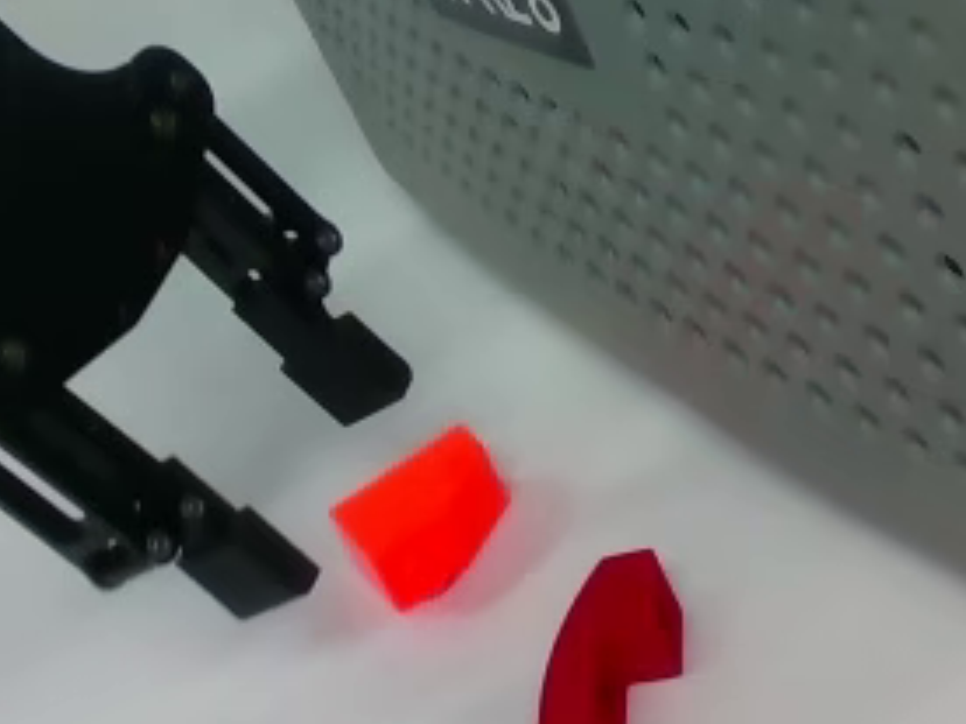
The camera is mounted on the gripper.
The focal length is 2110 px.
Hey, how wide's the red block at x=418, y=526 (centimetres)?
2.3
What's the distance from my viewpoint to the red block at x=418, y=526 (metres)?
0.395
